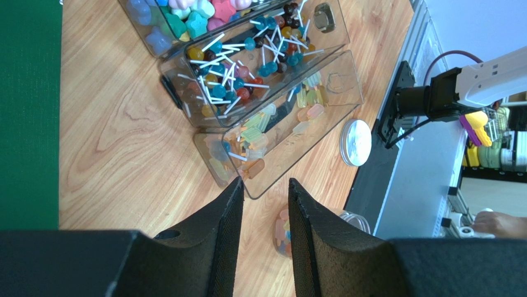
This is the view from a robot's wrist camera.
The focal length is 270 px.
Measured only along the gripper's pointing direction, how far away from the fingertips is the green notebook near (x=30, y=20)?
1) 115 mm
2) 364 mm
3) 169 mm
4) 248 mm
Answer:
1)
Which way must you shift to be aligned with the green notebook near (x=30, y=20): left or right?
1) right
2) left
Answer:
2)
